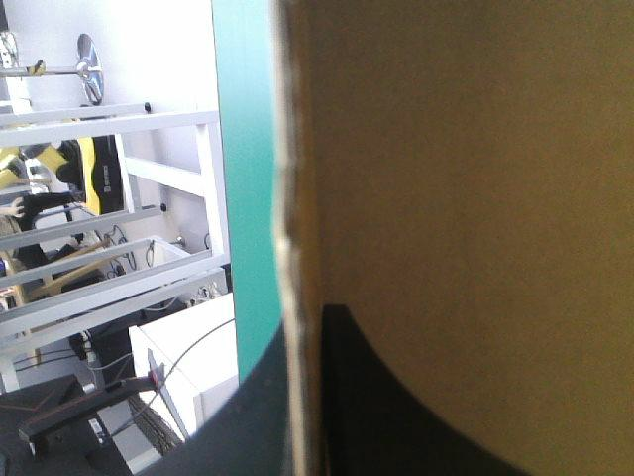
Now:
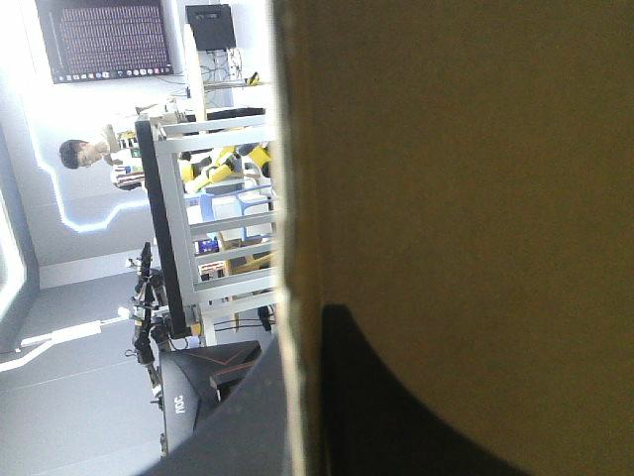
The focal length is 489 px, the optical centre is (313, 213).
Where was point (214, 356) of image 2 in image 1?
[19, 402]
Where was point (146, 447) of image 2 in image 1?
out of view
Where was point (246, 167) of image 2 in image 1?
[32, 171]
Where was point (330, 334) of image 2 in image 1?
on the gripper
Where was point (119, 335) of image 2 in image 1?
out of view
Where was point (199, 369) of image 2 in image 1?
[2, 421]
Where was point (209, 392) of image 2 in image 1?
[18, 446]
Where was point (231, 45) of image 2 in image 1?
[4, 28]
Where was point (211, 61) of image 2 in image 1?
out of view
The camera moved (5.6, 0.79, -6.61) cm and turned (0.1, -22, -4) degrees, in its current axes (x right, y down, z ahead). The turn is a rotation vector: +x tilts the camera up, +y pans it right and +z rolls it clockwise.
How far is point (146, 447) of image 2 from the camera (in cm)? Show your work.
Match in image 1: out of view, so can't triangulate
Depth by eye ~ 288.5 cm
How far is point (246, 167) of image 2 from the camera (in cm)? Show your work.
Match in image 1: (32, 171)
Lens distortion: small
Corrected for the turn = (32, 171) rotated by (-0.1, 22, 4) degrees = (248, 166)
Disparity in x = 248 - 246 = 2 px, too small to triangulate
Depth by eye ~ 374.9 cm
